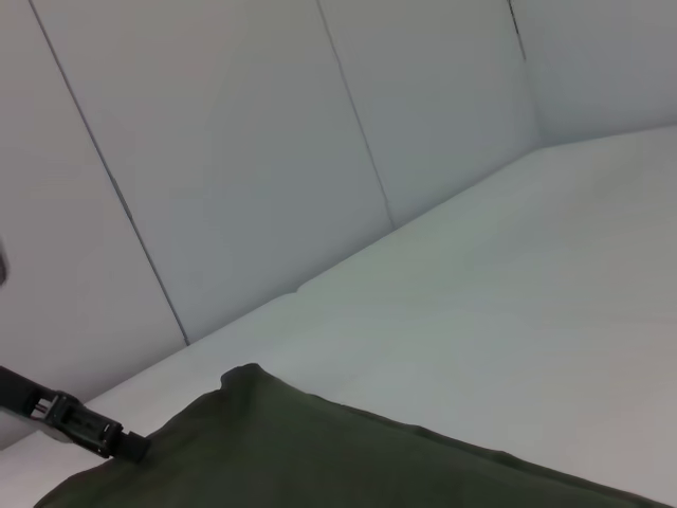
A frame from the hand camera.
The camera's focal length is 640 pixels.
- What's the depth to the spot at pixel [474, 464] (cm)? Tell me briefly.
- Roughly 38.3 cm.
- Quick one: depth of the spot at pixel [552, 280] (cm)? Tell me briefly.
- Around 60.4 cm.
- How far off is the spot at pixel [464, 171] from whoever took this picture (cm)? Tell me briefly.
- I'd estimate 110.8 cm.
